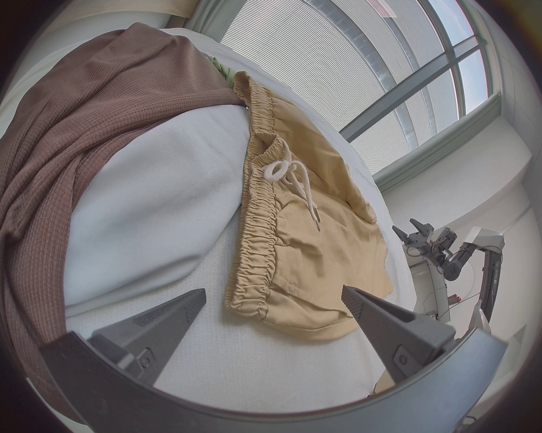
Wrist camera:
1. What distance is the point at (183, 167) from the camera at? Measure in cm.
8.8
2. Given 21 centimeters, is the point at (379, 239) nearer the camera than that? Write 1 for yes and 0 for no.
0
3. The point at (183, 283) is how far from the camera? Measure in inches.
3.3
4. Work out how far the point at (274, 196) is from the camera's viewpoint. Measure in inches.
5.8
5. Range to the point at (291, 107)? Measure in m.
0.168
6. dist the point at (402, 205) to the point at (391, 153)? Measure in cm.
68.9
